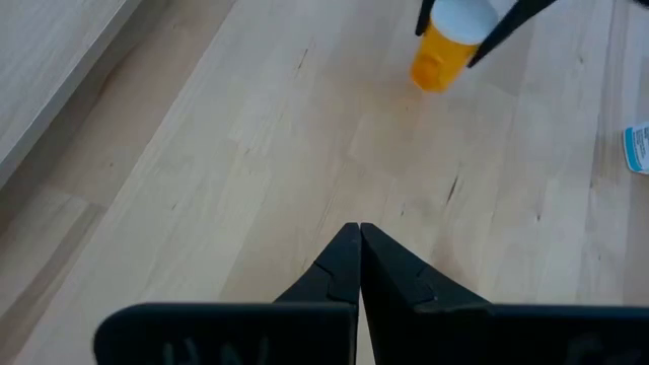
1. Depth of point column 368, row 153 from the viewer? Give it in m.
0.279m
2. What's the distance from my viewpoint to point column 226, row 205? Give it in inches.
9.5in
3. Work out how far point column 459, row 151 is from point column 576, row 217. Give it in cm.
13.3cm
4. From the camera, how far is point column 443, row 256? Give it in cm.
27.1cm
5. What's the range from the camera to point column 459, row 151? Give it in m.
0.301m
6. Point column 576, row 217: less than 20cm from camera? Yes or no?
No
